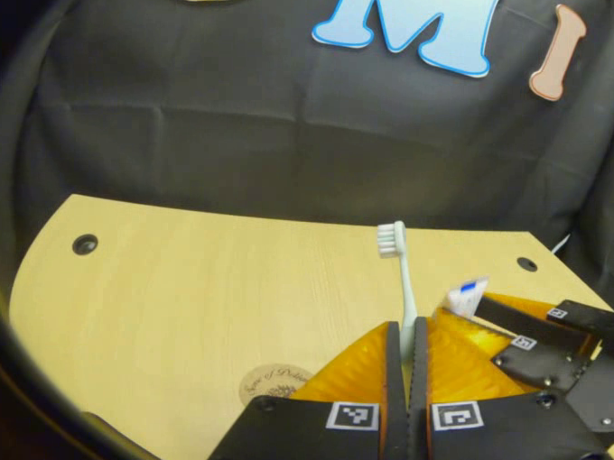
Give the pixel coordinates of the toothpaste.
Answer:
(465,295)

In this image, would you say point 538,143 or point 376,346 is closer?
point 376,346

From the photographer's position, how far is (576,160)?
571 millimetres

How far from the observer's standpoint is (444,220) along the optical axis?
741 mm

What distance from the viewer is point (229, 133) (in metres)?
0.622

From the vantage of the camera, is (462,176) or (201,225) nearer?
(201,225)

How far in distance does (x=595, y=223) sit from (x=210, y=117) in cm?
117.8

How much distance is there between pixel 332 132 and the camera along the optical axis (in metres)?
0.616

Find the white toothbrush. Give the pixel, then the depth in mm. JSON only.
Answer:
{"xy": [409, 306], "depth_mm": 151}

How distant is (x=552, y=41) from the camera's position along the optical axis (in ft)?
1.268

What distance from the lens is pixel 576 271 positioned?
2.122 ft

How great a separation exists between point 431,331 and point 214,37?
712 millimetres

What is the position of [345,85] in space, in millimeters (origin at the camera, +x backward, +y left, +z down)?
(-554, -63, -354)

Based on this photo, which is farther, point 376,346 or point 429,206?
point 429,206

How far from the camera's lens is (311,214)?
0.738 m

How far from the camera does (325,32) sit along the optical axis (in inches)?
19.25

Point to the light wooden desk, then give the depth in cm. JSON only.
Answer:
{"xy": [189, 293], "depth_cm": 41.6}

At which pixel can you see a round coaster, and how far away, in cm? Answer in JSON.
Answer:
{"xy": [270, 384], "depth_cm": 30.7}

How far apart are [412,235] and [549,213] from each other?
0.562 meters

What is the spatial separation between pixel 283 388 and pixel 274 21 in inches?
28.93

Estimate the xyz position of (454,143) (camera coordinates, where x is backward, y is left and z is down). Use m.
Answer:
(-0.607, -0.352, -0.241)
